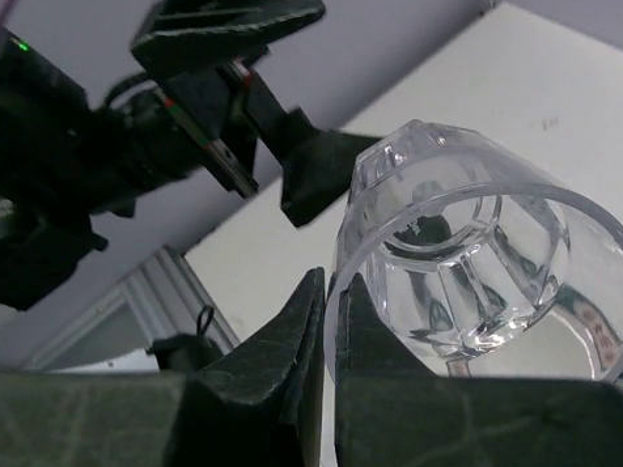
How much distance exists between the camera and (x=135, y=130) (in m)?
0.301

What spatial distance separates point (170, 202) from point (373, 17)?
42.7cm

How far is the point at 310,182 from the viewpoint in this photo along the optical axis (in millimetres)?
298

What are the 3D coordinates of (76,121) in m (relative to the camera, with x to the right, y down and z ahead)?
(-0.131, -0.063, 0.296)

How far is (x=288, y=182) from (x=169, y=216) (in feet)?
1.808

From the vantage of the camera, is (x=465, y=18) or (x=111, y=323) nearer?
(x=111, y=323)

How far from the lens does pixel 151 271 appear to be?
818mm

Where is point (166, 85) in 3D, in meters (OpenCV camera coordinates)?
(-0.068, -0.070, 0.246)

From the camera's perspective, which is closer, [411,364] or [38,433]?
[38,433]

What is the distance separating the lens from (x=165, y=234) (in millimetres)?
829

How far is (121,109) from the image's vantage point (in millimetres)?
309

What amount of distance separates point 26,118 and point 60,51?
0.365 meters

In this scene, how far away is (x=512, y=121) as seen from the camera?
72.5cm

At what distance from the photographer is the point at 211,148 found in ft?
0.912

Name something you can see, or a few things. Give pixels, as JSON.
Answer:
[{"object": "glass", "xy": [487, 251]}]

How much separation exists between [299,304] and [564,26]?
2.818ft

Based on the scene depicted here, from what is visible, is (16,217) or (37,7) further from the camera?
(37,7)

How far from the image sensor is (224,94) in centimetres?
29.4
